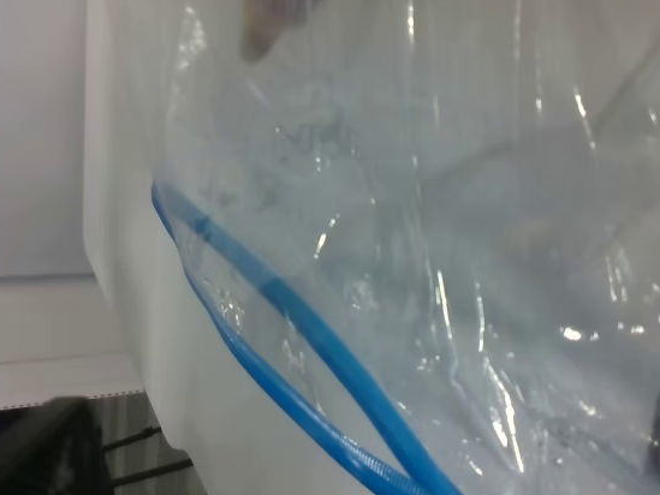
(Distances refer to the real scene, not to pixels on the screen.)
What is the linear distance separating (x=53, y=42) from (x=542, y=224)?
69.6 cm

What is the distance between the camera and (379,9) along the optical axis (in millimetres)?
243

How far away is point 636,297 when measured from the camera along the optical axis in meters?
0.16

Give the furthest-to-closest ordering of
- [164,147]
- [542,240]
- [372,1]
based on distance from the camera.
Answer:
[164,147], [372,1], [542,240]

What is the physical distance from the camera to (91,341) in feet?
4.74

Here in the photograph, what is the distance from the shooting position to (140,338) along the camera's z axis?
0.57m

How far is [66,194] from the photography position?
0.86 metres

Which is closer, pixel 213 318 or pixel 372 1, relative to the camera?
pixel 372 1

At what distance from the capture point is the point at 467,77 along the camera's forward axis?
20.4 cm

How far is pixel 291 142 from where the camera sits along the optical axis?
0.31 meters

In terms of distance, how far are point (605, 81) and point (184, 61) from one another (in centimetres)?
32.6

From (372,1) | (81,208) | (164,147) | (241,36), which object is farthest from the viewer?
(81,208)

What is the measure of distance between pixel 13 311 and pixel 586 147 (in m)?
1.36

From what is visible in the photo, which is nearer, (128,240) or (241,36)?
(241,36)

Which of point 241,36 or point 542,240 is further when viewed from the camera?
point 241,36

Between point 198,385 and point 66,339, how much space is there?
3.527ft

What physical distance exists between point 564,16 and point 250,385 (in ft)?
0.81

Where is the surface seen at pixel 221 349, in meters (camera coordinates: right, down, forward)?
(-0.059, 0.055, 0.401)

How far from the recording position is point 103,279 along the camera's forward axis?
698 mm

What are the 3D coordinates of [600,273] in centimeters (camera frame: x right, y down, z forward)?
(6.1, 0.6, 16.5)

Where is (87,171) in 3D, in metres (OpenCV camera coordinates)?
(-0.245, -0.077, 0.755)

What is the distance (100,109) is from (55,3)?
0.14m

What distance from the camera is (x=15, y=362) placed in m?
1.41
